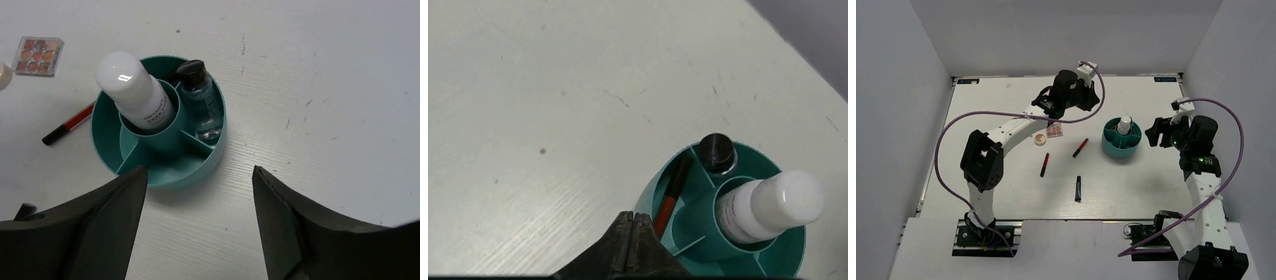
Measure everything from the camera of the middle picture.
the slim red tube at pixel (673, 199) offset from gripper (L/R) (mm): right by 28
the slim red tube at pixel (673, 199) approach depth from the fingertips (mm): 95
